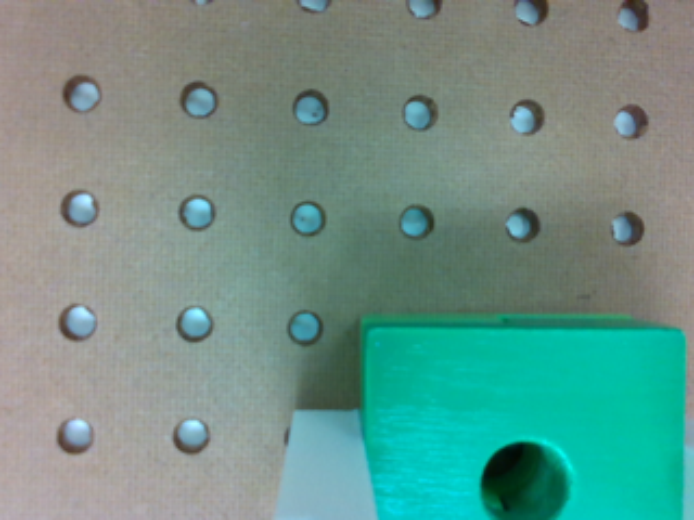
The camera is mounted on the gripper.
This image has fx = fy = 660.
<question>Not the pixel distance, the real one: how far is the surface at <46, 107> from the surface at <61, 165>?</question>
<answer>about 1.3 centimeters</answer>
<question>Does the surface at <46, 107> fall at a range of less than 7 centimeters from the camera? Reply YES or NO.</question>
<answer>NO</answer>
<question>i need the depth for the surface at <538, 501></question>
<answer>about 13.3 centimeters</answer>
